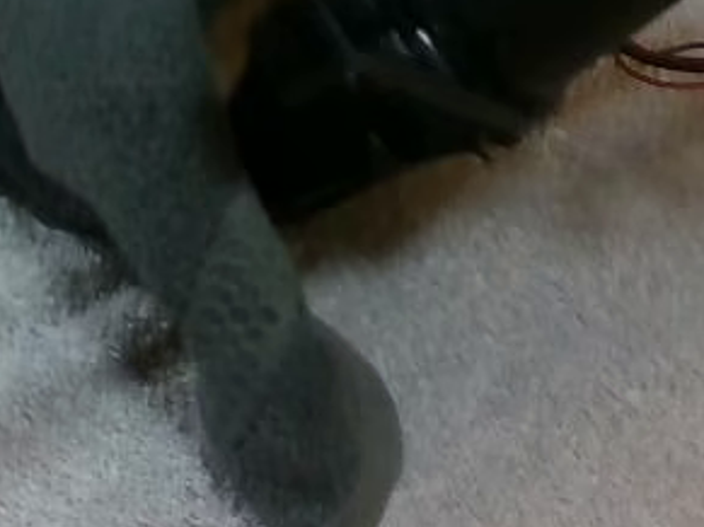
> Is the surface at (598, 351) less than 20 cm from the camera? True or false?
false
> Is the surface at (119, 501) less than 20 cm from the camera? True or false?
false
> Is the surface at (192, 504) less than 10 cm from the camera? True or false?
false
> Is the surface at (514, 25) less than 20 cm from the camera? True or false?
false
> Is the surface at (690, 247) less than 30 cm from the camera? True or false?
false
